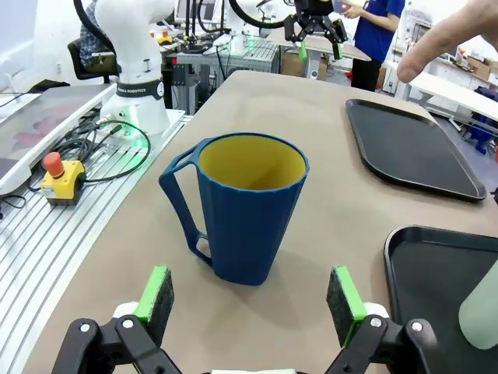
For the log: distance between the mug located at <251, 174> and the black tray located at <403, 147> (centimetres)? Around 39.1 cm, point to point.
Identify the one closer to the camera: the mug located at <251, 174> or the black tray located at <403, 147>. It looks like the mug is nearer.
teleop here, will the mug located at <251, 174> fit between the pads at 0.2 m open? yes
